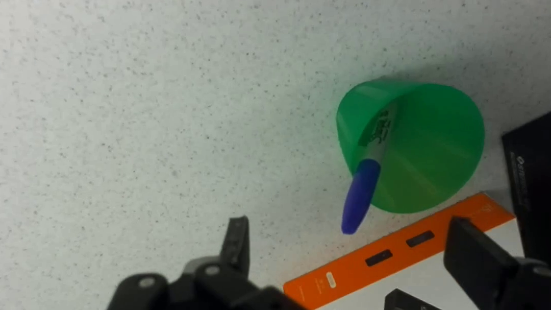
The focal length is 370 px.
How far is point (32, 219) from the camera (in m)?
0.283
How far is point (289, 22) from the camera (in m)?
0.245
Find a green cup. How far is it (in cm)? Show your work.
Pixel: (433, 151)
Edge pixels: (401, 213), (414, 82)
Size in the image = √((414 - 401)² + (213 - 82)²) = 132 px
True size ≈ 8.0 cm
Distance from the camera = focal length × true size / size in the image = 370 × 8.0 / 132 = 22.4 cm
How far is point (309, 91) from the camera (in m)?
0.267
